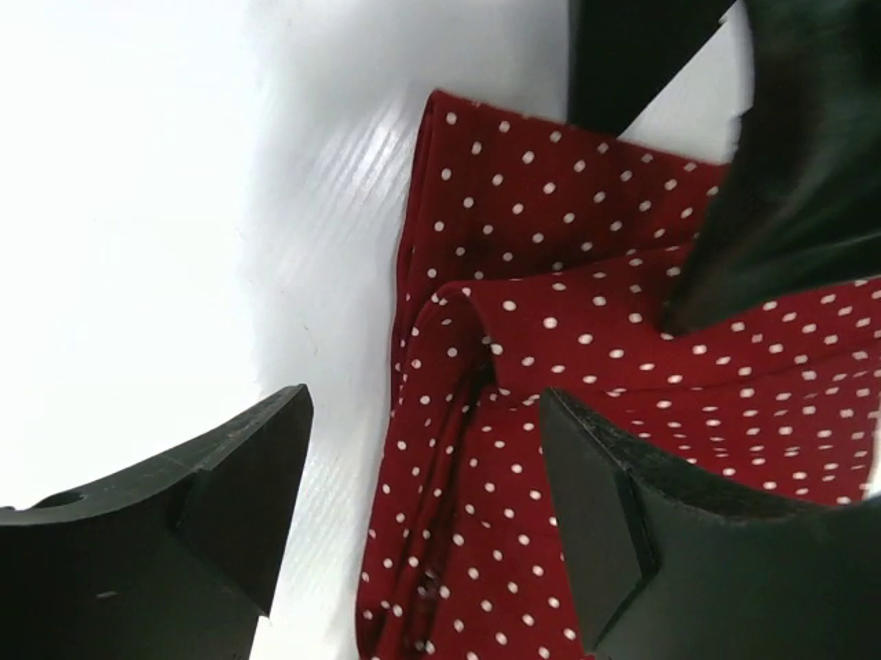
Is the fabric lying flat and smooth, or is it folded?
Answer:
It is folded over on itself, with visible creases.
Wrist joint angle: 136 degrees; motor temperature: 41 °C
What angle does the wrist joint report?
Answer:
The wrist joint reports an angle of 136 degrees.
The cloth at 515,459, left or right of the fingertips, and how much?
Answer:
3.3 cm right
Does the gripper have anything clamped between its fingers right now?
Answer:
No, its fingers are open and nothing is clamped between them.
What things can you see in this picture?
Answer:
Dark red polka-dot cloth, white surface, black gripper fingers, blurry black object
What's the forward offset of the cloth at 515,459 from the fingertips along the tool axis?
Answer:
1.1 cm
